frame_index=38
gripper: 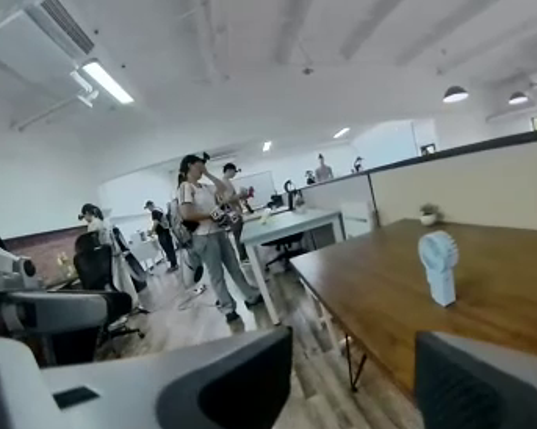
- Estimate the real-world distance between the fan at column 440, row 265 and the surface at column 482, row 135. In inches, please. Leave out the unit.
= 267.1
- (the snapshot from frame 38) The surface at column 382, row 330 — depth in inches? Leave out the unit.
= 13.2
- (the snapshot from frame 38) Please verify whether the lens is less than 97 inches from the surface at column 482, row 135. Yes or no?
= no
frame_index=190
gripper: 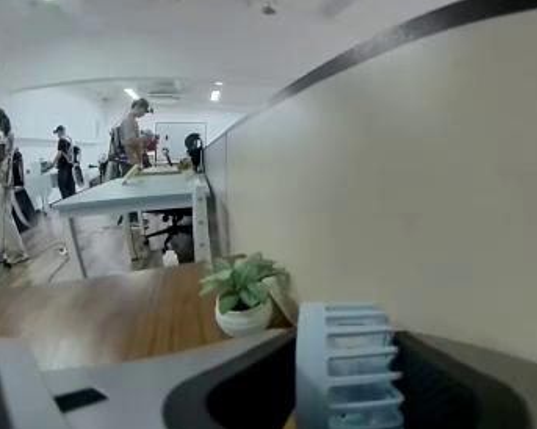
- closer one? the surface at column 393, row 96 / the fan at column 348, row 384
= fan at column 348, row 384
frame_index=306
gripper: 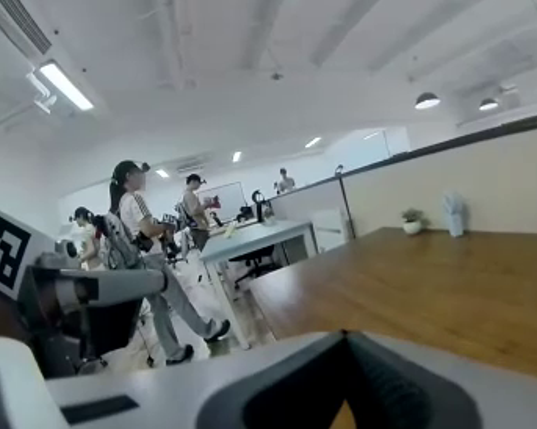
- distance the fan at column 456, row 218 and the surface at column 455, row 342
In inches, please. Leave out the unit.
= 17.3
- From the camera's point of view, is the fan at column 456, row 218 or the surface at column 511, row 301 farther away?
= fan at column 456, row 218
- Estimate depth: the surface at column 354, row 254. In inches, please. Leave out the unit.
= 27.6
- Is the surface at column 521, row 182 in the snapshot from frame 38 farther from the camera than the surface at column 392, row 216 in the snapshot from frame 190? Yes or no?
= yes
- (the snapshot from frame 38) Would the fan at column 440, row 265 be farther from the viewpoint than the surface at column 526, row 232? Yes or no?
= no
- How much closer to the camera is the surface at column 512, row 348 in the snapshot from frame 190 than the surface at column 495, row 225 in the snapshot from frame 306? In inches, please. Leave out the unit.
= 15.0
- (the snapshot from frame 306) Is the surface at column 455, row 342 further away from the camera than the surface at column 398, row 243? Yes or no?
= no
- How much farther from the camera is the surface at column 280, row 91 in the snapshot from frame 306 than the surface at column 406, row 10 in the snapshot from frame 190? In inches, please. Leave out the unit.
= 70.3
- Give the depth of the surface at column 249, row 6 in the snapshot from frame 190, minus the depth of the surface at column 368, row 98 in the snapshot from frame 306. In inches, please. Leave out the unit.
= -53.3
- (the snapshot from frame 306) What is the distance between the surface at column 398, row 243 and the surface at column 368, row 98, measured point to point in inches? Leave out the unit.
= 196.3
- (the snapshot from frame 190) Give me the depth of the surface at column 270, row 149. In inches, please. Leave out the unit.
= 11.4
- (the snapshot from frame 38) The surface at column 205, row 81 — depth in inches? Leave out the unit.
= 166.1
